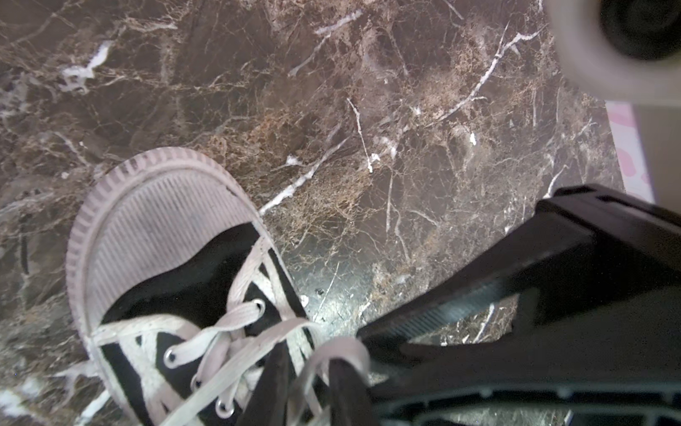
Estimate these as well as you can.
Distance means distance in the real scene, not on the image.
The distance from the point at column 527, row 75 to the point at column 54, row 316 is 45 centimetres.
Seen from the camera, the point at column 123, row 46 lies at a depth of 13 centimetres.
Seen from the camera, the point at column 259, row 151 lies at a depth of 17 centimetres.
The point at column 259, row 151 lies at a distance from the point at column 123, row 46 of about 9 centimetres.
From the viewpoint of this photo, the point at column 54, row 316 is 12 centimetres away.
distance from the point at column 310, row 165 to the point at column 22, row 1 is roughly 16 centimetres
